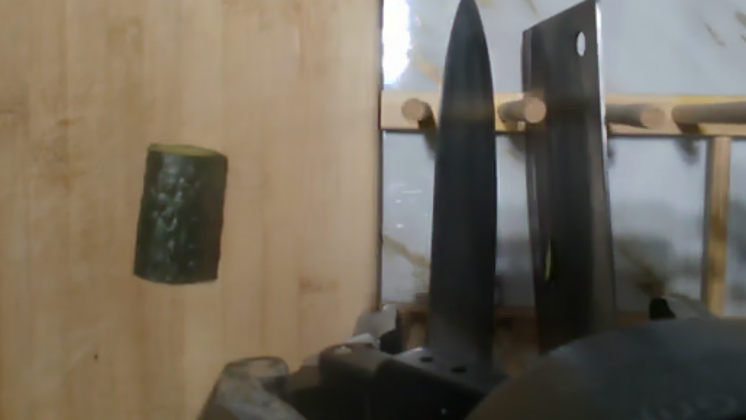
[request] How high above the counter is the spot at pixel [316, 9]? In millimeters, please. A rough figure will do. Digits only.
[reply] 20
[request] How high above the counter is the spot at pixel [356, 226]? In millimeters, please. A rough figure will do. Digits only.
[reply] 19
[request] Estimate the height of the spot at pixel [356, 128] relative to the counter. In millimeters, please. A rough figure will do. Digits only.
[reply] 19
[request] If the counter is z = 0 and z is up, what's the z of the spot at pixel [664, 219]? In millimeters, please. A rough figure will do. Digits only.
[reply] 0
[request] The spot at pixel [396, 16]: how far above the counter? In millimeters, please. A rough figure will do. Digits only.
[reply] 0
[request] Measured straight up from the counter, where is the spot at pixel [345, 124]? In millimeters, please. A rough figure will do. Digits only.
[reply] 19
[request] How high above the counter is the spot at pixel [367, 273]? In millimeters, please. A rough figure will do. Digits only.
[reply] 19
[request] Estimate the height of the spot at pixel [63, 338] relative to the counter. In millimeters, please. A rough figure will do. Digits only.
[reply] 19
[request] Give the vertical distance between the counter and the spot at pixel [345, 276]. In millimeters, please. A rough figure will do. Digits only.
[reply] 19
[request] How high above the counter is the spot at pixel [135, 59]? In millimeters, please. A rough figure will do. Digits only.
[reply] 19
